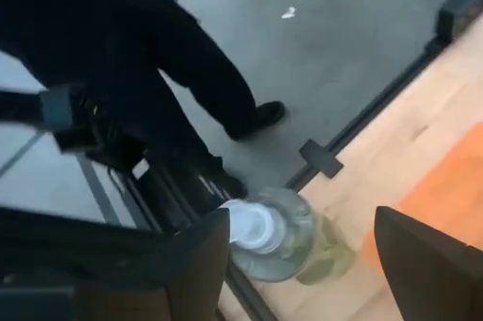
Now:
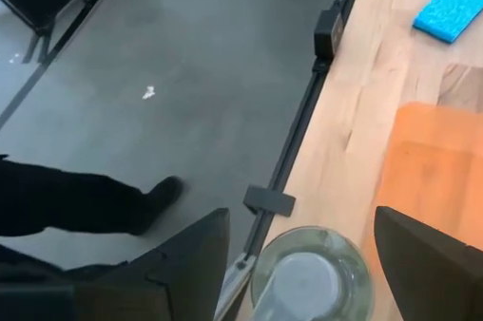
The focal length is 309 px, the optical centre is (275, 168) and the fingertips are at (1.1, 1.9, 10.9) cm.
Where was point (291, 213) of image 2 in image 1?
[333, 176]
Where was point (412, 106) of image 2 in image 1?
out of view
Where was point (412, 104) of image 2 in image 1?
out of view
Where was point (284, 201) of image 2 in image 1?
[332, 164]
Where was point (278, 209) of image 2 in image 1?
[323, 168]
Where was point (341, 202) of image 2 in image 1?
[381, 187]
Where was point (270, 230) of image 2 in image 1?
[311, 182]
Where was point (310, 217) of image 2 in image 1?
[347, 187]
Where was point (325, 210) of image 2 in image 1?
[362, 187]
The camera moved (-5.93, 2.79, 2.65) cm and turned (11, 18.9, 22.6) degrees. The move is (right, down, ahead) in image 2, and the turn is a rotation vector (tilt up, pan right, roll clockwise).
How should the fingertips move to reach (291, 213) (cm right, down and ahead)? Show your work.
In image 1: (333, 176)
Lens distortion: small
Corrected for the turn = (333, 176) rotated by (-11, -18.9, -22.6) degrees = (243, 232)
Shift in x = 243 - 291 = -48 px
Pixels from centre = 243 - 275 = -32 px
Depth = (focal length * move right - pixels from centre * move ahead) / shift = (309 * (-5.93) - (-32) * 2.65) / (-48) = (-1832.37 - (-84.8)) / (-48) = -1747.57 / (-48) = 36.4 cm
Right of the camera = (x - centre x) * depth / focal length = (291 - 275) * 36.4 / 309 = 1.9 cm
Down from the camera = (y - centre y) * depth / focal length = (213 - 168) * 36.4 / 309 = 5.3 cm
Offset = (right, down, depth) - fingertips = (1.9, 5.3, 36.4) - (1.1, 1.9, 10.9) = (0.8, 3.4, 25.5) cm
Between the fingers? no
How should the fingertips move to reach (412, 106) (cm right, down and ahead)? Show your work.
In image 1: out of view, so can't triangulate
Depth by eye ~ 32.5 cm
Right of the camera = (x - centre x) * depth / focal length = (412 - 275) * 32.5 / 309 = 14.4 cm
Down from the camera = (y - centre y) * depth / focal length = (106 - 168) * 32.5 / 309 = -6.5 cm
Offset = (right, down, depth) - fingertips = (14.4, -6.5, 32.5) - (1.1, 1.9, 10.9) = (13.3, -8.4, 21.6) cm
Between the fingers? no
